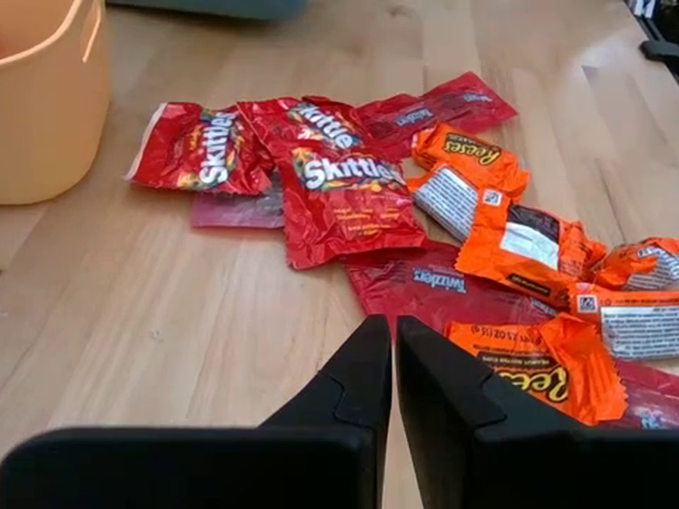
- the surface at (378, 317) camera distance: 10.5 centimetres
- the surface at (393, 233) camera distance: 22.1 centimetres
- the surface at (122, 28) camera distance: 33.1 centimetres
- the surface at (364, 258) camera distance: 22.1 centimetres
- the surface at (30, 354) camera distance: 17.9 centimetres
- the surface at (217, 86) camera distance: 30.3 centimetres
